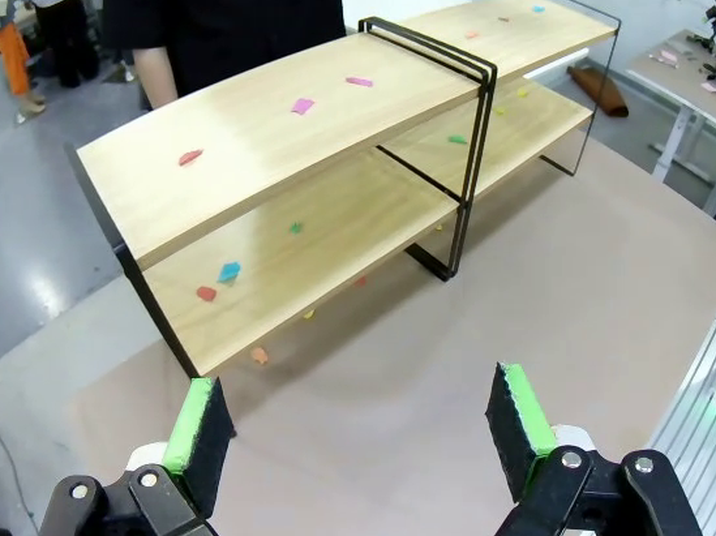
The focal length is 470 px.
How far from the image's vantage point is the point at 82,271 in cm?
176.3

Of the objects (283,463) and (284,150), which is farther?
(283,463)

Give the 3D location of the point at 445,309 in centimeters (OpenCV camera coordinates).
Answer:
(13.2, 6.3, 70.5)

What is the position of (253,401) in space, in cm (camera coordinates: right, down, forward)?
(-14.0, 17.9, 61.0)

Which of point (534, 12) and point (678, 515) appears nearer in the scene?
point (678, 515)

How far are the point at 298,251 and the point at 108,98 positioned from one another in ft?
9.376

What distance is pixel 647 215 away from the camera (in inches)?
33.13

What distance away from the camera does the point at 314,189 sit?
0.644 m

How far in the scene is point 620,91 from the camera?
285.5cm

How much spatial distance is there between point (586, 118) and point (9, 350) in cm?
204.8

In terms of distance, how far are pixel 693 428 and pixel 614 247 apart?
38.3 cm

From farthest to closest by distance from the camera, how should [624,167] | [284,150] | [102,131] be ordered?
[102,131] → [624,167] → [284,150]

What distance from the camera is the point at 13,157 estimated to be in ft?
7.681

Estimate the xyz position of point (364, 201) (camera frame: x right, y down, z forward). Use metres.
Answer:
(0.009, -0.089, 0.627)

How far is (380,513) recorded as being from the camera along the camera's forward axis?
0.515 meters

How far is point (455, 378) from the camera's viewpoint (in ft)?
2.068

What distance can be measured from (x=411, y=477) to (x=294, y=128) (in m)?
0.425

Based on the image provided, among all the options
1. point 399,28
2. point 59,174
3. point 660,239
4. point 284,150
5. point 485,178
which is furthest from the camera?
point 59,174

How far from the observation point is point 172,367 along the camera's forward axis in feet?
2.115

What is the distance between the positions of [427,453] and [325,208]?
34.3 cm

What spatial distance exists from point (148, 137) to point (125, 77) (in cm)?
306.3

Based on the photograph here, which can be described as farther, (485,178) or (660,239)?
(660,239)

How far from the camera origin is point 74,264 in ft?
5.873
